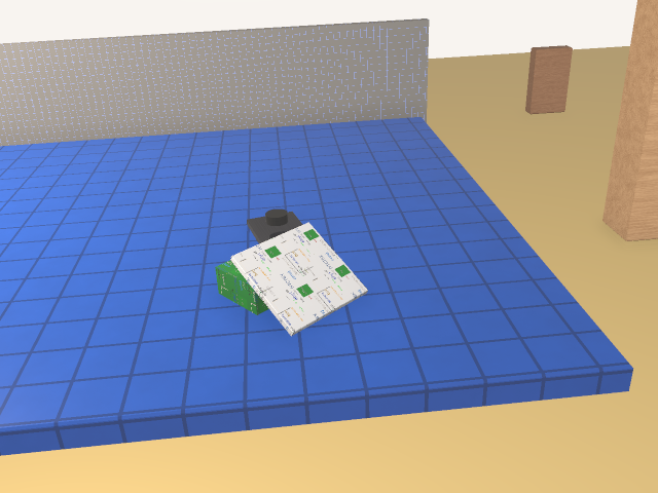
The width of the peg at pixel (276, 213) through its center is 3.0 cm.
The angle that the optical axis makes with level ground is 27°.
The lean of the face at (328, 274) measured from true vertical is 59°.
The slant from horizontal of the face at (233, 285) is 90°.
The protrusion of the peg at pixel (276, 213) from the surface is 1.2 cm.
